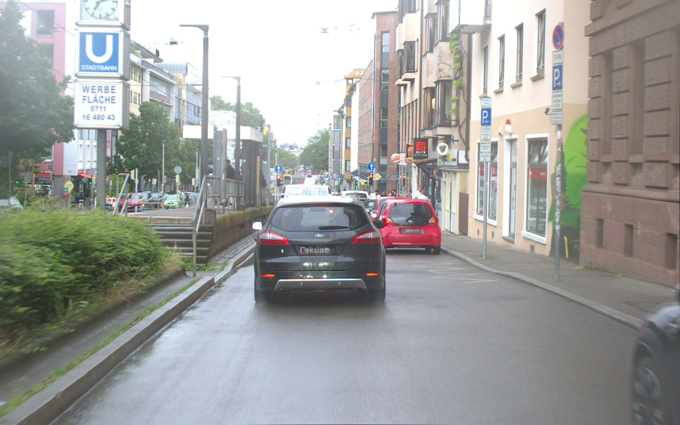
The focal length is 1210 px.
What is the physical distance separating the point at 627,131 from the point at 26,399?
52.1 ft

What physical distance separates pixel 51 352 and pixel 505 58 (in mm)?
29489

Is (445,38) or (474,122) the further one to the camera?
(445,38)

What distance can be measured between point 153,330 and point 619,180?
1294cm

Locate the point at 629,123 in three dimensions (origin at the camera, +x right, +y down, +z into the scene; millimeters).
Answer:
(5228, -1513, 21766)

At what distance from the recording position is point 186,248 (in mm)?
19972

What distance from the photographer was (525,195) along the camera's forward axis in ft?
115

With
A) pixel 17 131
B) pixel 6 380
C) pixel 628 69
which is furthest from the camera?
pixel 17 131

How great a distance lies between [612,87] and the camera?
23254mm

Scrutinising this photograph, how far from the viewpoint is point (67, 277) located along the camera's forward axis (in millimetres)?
11210

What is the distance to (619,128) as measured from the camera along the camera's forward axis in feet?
76.2

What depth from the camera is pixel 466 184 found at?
47185 mm

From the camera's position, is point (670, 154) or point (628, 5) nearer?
point (670, 154)

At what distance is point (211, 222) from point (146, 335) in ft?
43.7

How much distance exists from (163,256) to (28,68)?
172 feet

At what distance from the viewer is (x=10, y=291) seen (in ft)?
29.9

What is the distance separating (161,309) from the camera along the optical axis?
553 inches

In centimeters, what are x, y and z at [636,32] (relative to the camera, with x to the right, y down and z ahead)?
(523, -305, 2125)

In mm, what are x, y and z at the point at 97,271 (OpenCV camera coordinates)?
(-2577, 676, 12997)

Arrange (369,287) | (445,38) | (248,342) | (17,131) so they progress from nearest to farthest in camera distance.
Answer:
(248,342), (369,287), (445,38), (17,131)

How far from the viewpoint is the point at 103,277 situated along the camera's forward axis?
13984mm

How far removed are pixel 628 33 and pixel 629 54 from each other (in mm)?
389

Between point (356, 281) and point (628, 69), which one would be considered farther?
point (628, 69)
